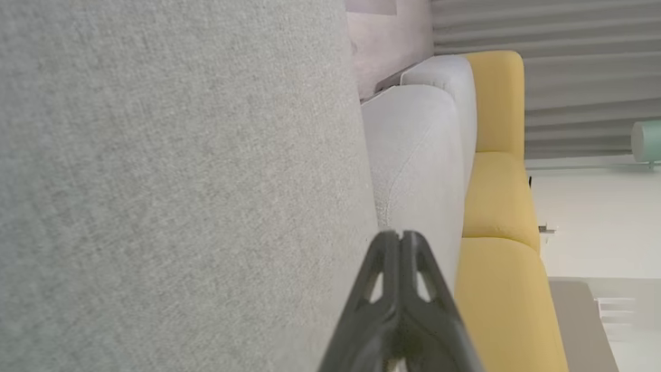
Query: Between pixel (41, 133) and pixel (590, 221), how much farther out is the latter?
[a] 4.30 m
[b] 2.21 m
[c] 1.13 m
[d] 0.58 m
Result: [b] 2.21 m
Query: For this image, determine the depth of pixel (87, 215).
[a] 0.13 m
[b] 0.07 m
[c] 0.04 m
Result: [a] 0.13 m
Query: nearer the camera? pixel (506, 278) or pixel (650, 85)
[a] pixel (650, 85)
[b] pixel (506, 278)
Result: [b] pixel (506, 278)
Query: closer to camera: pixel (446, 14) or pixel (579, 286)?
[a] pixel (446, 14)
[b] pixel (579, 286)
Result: [b] pixel (579, 286)
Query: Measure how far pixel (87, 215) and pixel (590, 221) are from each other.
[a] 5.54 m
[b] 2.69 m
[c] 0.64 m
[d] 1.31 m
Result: [b] 2.69 m
